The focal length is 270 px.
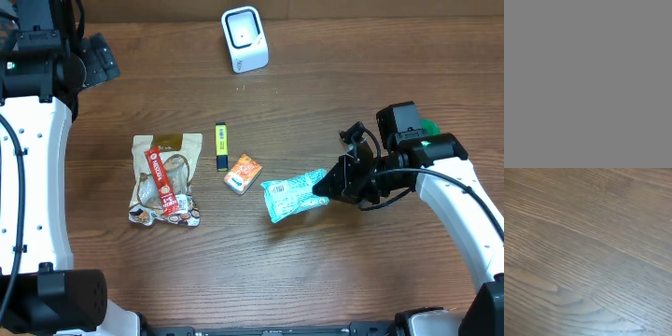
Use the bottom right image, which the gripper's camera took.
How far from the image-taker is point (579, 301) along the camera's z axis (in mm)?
386

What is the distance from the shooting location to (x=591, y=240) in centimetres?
41.7

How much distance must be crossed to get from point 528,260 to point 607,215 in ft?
0.466

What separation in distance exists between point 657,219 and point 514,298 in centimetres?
25.1

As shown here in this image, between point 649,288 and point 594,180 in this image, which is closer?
point 649,288

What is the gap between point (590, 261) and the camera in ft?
1.335

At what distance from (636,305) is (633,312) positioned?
0.44 inches

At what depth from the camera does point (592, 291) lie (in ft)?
1.293

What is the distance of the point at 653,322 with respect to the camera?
0.395 metres

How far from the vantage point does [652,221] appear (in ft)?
1.452

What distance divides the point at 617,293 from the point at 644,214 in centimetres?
13.3

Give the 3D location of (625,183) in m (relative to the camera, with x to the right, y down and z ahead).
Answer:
(0.057, -0.110, 0.456)

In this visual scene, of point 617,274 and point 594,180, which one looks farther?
point 594,180

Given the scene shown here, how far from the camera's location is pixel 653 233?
0.436 metres

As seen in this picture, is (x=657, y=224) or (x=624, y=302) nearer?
(x=624, y=302)

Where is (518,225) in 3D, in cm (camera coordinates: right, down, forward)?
(-10.8, -4.1, 40.6)

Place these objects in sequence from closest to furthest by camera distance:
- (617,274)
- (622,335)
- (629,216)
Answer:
(622,335), (617,274), (629,216)

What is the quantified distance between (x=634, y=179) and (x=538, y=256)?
0.201 metres

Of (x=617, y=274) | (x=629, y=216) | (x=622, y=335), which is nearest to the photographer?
(x=622, y=335)

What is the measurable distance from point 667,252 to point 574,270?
14.1 centimetres

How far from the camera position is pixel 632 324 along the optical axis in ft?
1.276

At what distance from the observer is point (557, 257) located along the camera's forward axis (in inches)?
15.77

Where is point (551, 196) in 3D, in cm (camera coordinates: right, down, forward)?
(-6.0, -8.9, 43.0)
